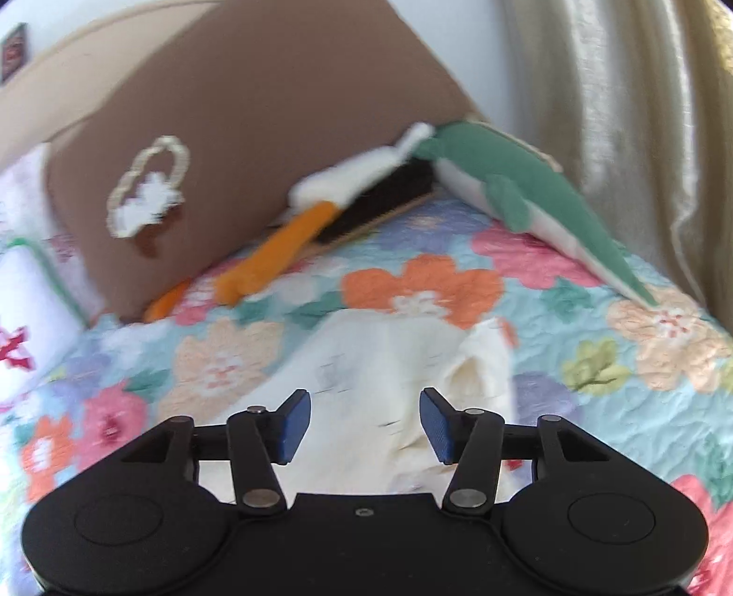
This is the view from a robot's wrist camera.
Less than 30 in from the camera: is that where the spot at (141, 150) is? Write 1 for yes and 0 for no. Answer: 1
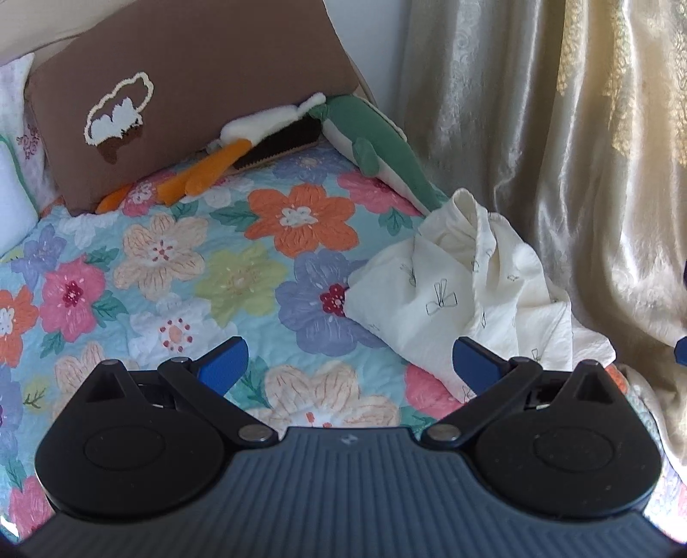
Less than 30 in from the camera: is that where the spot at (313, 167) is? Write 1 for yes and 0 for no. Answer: 1
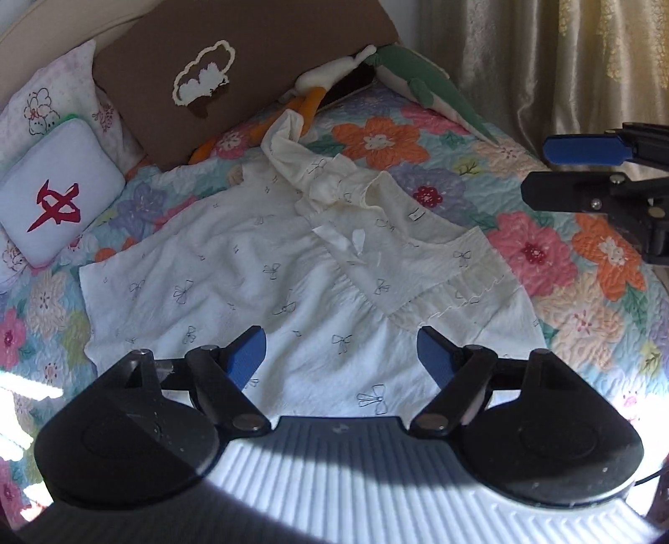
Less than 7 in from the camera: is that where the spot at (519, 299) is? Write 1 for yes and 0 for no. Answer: 0
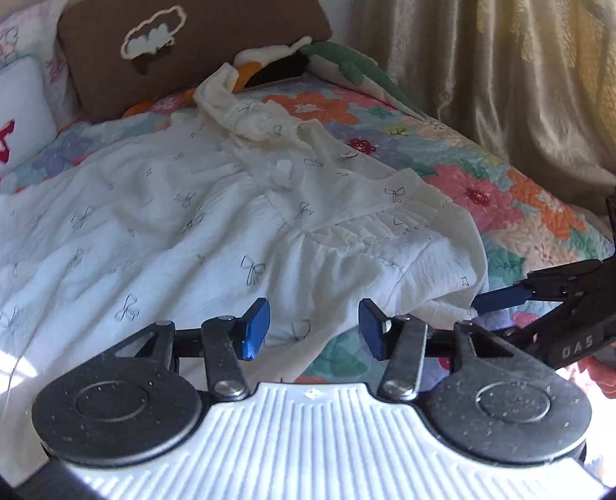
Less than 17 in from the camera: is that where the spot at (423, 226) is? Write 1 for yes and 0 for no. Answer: 1
